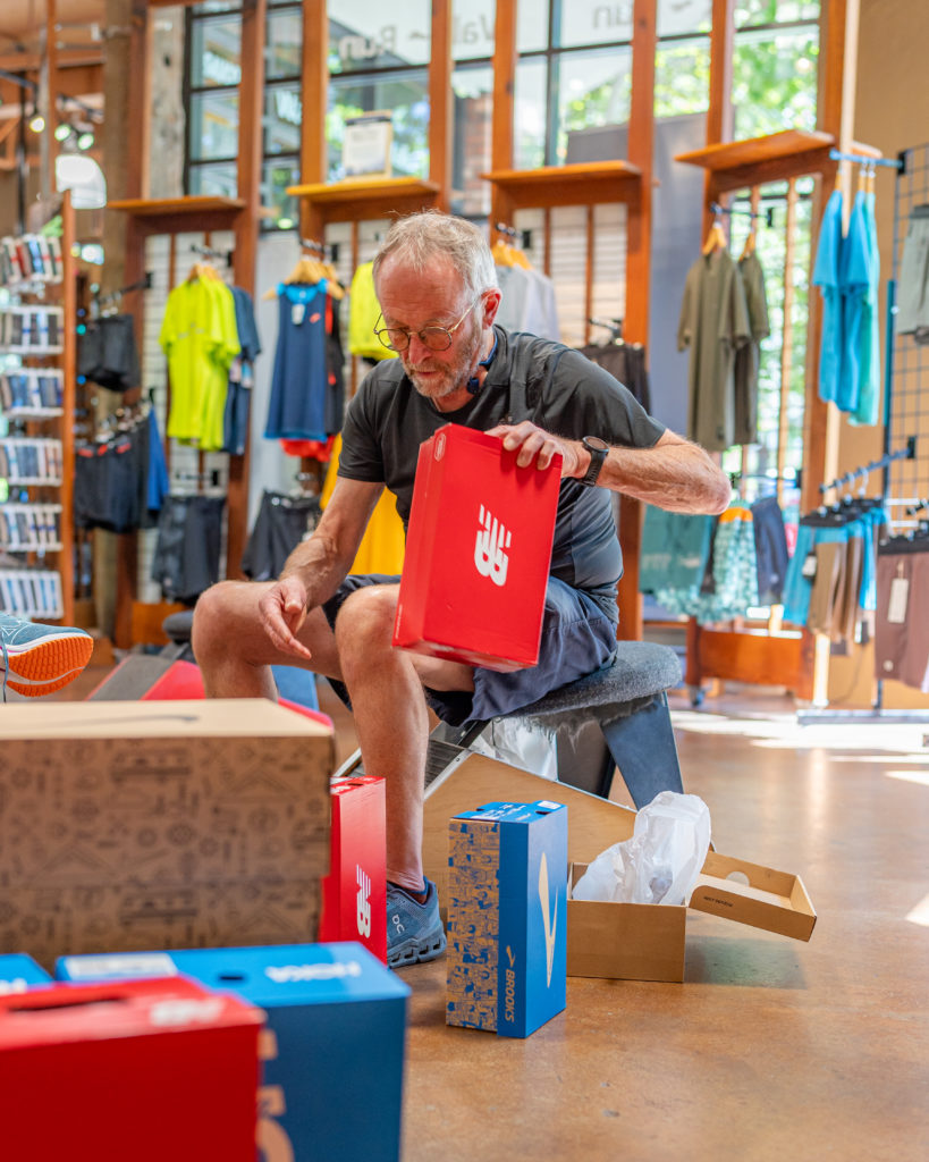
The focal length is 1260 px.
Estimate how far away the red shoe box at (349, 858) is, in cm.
168.2
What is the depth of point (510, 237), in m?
6.207
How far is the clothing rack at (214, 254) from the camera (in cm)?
693.4
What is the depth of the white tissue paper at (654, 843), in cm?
196.2
